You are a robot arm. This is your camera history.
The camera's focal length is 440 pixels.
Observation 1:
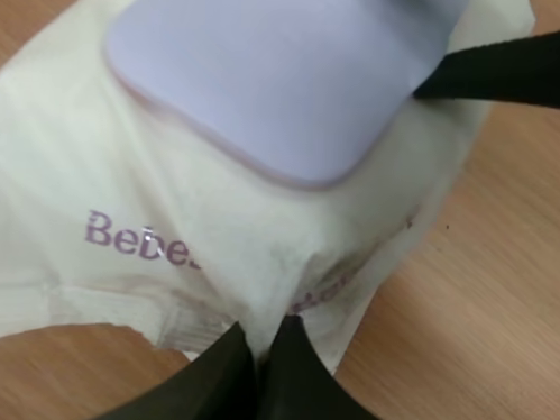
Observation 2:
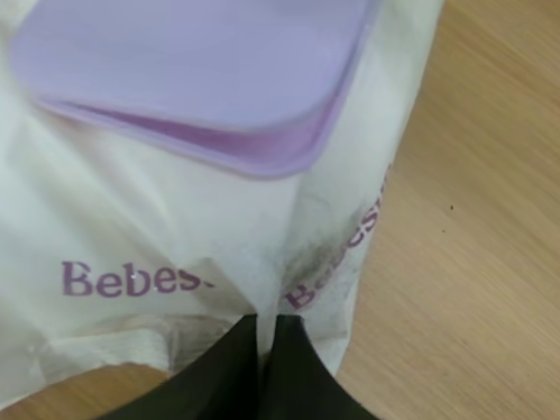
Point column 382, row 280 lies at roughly 6.4 inches from the camera.
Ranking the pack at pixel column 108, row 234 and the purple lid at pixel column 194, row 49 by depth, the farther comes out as the purple lid.
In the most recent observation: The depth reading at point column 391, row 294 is 6.4 inches.
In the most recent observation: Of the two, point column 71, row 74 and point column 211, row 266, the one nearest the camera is point column 211, row 266.
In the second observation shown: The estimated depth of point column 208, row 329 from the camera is 6.1 inches.
